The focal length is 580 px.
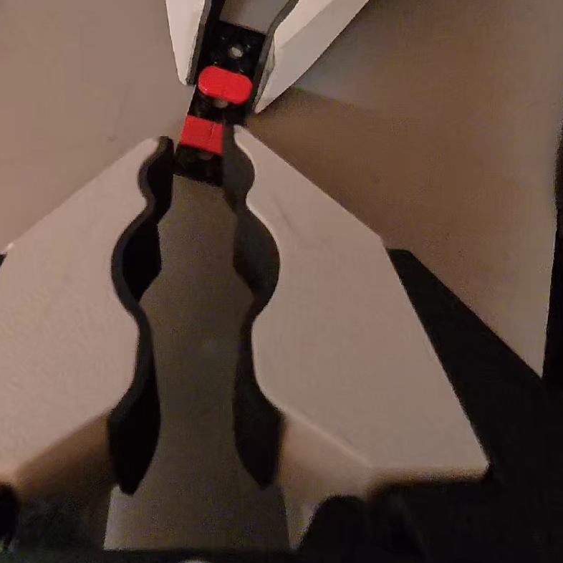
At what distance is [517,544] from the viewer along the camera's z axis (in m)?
0.066

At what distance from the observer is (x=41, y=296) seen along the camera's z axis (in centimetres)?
8.4

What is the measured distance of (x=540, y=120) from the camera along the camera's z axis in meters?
0.186

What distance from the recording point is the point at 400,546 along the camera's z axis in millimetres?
69

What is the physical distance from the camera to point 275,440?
74 millimetres

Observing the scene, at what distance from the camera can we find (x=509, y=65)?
0.185m
